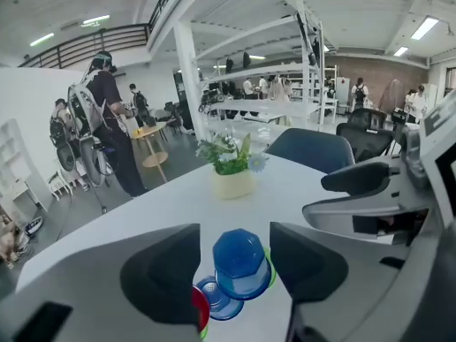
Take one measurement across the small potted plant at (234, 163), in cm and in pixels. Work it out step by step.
Actual span ~ 17.1 cm
Endpoints: (223, 136), (248, 193)
Span in the image = sqrt((248 - 223)**2 + (193 - 136)**2) = 62 px
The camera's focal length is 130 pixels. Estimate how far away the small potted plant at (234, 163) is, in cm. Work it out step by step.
Depth = focal length * actual span / span in the image = 130 * 17.1 / 62 = 35.9 cm
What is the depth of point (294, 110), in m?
1.30
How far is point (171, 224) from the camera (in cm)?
31.0
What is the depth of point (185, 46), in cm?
194.0
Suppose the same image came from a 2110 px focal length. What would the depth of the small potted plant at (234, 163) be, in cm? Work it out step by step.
Depth = focal length * actual span / span in the image = 2110 * 17.1 / 62 = 582.0 cm
